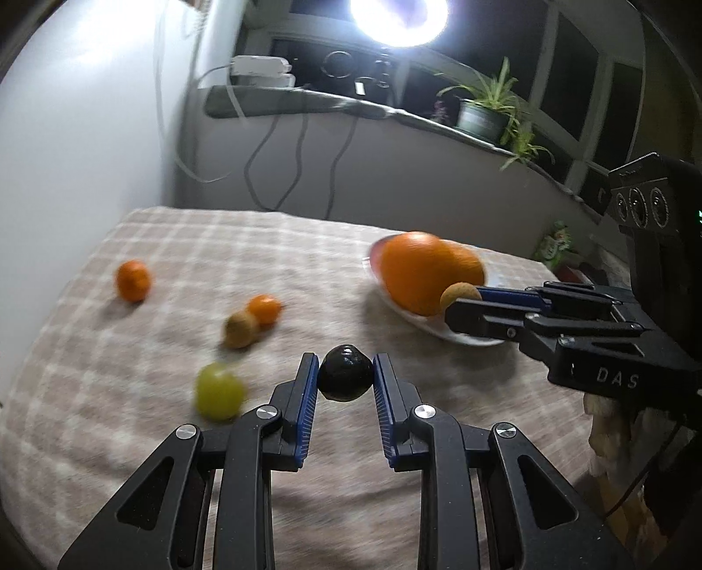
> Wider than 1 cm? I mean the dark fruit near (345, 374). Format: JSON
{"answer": true}
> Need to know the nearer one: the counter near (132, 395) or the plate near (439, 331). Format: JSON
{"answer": "counter"}
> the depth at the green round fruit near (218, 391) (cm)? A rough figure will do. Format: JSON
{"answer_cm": 13}
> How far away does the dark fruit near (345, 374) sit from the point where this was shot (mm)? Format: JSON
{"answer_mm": 112}
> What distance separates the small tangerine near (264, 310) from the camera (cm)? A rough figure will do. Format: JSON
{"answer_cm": 21}
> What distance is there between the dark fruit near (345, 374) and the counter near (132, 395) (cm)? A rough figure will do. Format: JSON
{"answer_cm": 15}
